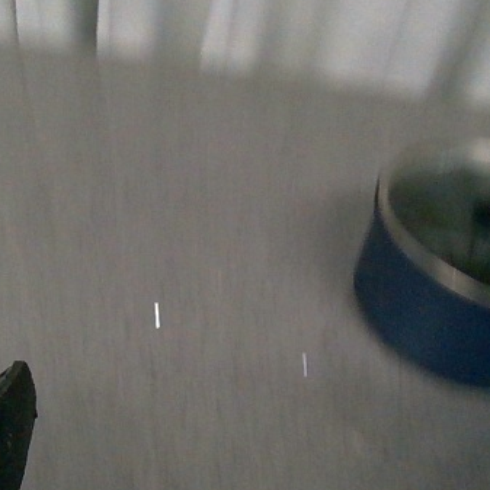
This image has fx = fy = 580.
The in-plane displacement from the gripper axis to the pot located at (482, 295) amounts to 14.1 centimeters right and 10.4 centimeters down.
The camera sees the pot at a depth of 31.6 centimeters.
